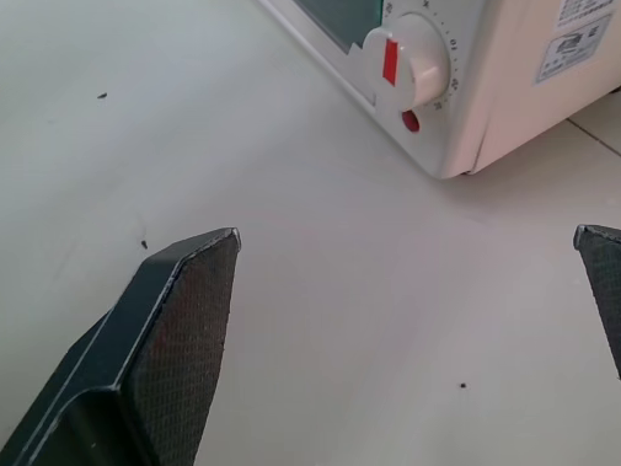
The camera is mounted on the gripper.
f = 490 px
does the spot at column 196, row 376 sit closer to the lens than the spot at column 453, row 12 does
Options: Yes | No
Yes
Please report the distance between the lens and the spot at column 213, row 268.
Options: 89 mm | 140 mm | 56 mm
89 mm
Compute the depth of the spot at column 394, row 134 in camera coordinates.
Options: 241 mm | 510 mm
241 mm
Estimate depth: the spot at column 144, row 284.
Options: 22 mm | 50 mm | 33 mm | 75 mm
75 mm
